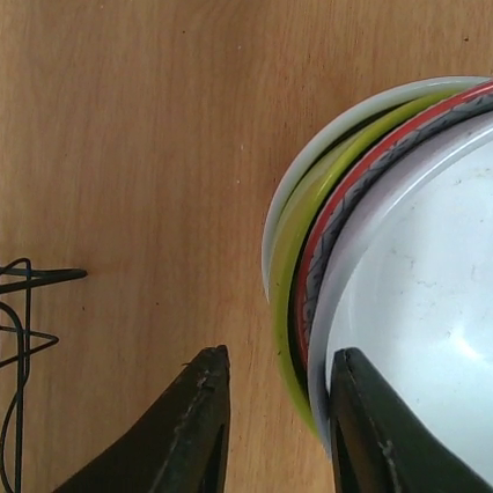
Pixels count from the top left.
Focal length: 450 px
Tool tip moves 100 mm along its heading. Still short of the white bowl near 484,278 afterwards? No.
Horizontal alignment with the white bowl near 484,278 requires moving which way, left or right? Right.
